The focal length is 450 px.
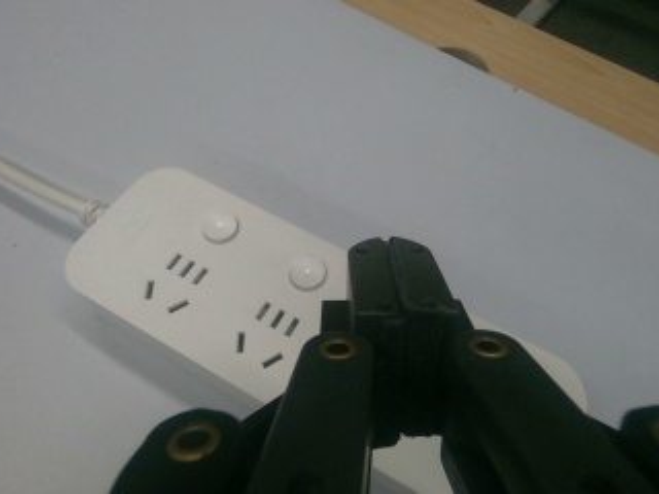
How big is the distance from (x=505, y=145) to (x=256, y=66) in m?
0.158

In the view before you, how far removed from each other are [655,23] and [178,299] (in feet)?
5.500

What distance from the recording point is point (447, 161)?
24.8cm

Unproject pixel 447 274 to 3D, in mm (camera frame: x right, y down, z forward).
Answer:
(57, 13, 216)

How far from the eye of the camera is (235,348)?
0.162 m

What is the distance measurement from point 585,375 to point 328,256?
128mm

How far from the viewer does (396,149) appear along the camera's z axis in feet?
0.824

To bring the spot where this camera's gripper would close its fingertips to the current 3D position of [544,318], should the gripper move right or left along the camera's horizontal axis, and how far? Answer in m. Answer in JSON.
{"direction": "right", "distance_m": 0.091}

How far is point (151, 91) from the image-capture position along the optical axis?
0.264 meters

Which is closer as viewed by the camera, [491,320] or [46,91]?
[491,320]

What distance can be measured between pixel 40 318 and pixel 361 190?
0.527ft

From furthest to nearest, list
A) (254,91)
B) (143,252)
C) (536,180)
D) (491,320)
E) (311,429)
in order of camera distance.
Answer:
1. (254,91)
2. (536,180)
3. (491,320)
4. (143,252)
5. (311,429)

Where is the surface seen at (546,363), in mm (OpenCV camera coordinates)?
(81, 43, 165)

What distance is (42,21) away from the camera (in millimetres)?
290

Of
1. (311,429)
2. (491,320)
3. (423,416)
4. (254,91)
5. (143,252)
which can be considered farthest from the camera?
(254,91)

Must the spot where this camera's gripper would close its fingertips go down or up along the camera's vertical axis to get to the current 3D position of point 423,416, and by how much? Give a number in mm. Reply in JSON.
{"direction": "down", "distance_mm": 23}

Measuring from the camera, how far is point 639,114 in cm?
29.3

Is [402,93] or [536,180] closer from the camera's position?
[536,180]

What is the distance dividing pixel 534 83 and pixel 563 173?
9.0cm

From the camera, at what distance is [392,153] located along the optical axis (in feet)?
0.818

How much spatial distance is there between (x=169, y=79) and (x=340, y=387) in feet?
0.850

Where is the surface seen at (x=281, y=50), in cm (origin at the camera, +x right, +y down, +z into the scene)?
(-3.1, -12.6, 28.6)

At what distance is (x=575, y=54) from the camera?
1.048 feet

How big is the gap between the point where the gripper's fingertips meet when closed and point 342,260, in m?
0.069

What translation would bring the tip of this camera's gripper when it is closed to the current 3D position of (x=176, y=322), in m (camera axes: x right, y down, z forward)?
(-0.067, 0.021, 0.053)

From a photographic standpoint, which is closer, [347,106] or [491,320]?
[491,320]

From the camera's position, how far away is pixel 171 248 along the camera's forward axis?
18.0 centimetres
